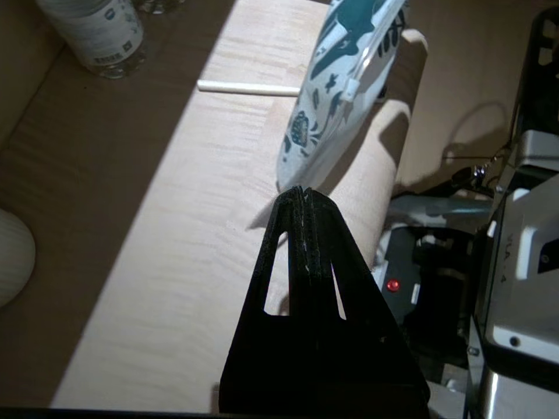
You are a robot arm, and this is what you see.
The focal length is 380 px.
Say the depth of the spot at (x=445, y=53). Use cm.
about 126.8 centimeters
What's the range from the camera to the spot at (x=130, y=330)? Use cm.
about 29.5 centimeters
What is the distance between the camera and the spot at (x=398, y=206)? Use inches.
about 34.3 inches
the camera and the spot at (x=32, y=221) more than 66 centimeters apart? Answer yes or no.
no
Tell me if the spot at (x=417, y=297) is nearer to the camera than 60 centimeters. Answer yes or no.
no
